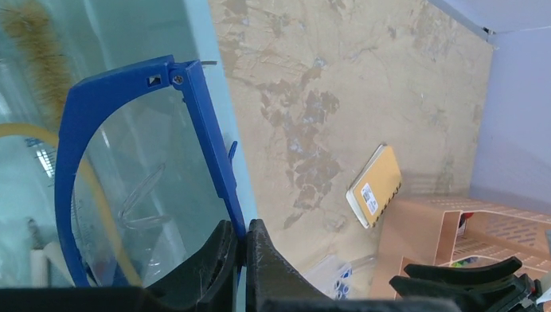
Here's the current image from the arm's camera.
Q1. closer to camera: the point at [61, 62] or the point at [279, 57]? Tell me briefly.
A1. Should be the point at [61, 62].

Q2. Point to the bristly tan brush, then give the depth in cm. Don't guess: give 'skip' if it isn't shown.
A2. [39, 41], 21.2 cm

